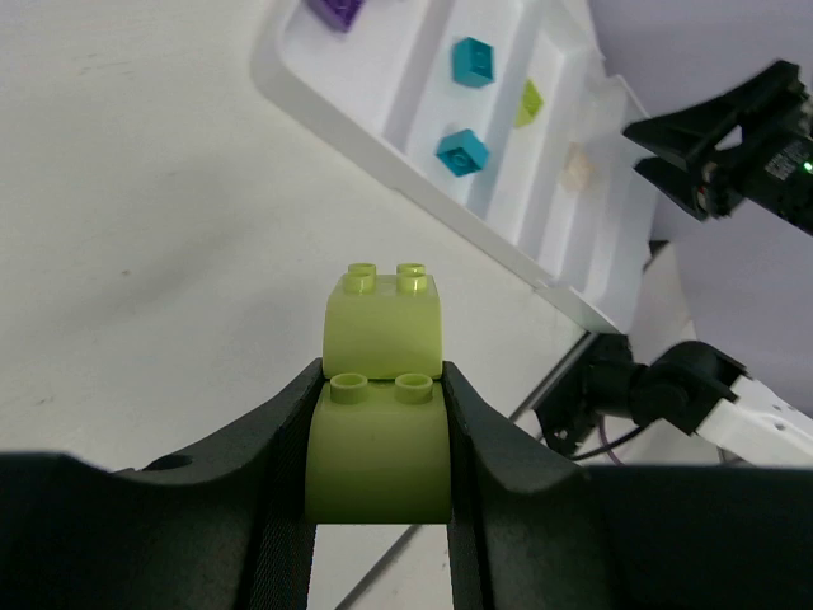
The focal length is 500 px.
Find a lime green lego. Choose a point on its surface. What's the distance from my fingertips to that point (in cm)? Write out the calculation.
Where the fingertips would meet: at (385, 367), depth ≈ 14.9 cm
Lime green lego: at (382, 318), depth ≈ 13.3 cm
Forward = object depth − fingertip depth = 13.3 − 14.9 = -1.6 cm
Right of the fingertips ≈ 0.0 cm
Down from the fingertips ≈ -1.5 cm
Straight-line distance = √(forward² + right² + down²) = √((-1.6)² + 0.0² + (-1.5)²) = 2.2 cm
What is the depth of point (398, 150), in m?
0.35
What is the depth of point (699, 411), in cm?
45.5
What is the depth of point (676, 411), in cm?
46.5
